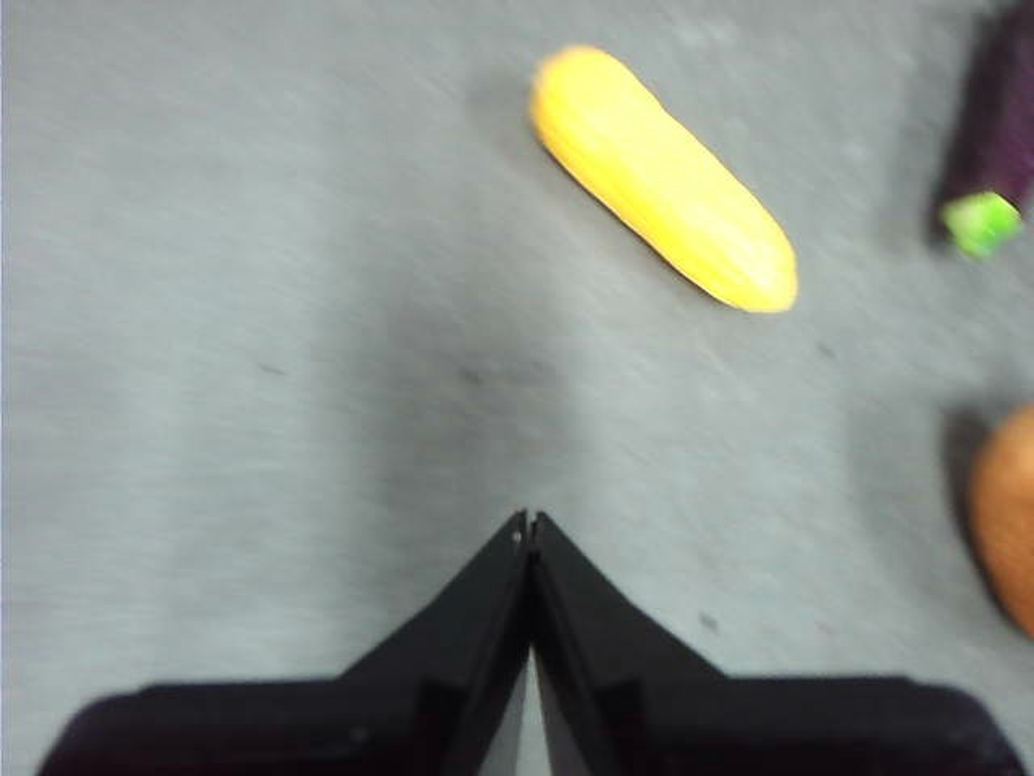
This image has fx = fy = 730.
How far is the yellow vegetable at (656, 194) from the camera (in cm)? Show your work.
Real span ~ 4.1 cm
Endpoints: (627, 224), (704, 148)
Apparent span = sqrt((704 - 627)**2 + (224 - 148)**2) = 108 px
Depth = focal length * real span / apparent span = 730 * 4.1 / 108 = 27.7 cm
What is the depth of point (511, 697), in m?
0.105
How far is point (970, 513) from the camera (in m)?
0.284
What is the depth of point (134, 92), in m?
0.309
